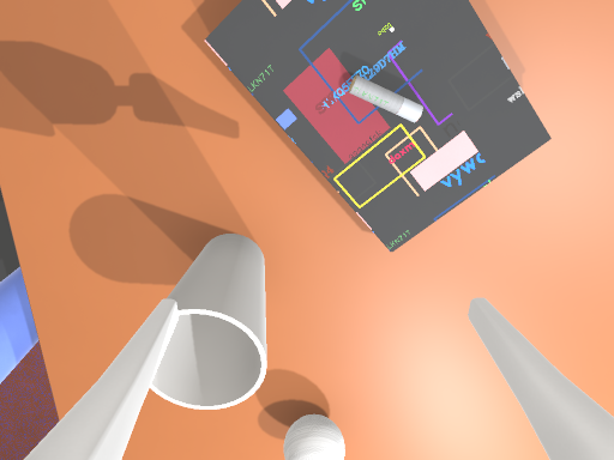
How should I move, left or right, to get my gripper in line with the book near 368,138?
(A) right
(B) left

A

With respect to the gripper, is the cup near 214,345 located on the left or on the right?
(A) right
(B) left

B

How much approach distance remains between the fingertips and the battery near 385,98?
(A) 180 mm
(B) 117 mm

B

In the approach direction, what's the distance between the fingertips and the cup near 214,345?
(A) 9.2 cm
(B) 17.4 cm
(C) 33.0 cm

A

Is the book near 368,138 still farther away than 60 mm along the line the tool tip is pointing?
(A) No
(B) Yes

B

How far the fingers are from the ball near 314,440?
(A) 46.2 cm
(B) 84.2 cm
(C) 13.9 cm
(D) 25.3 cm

D

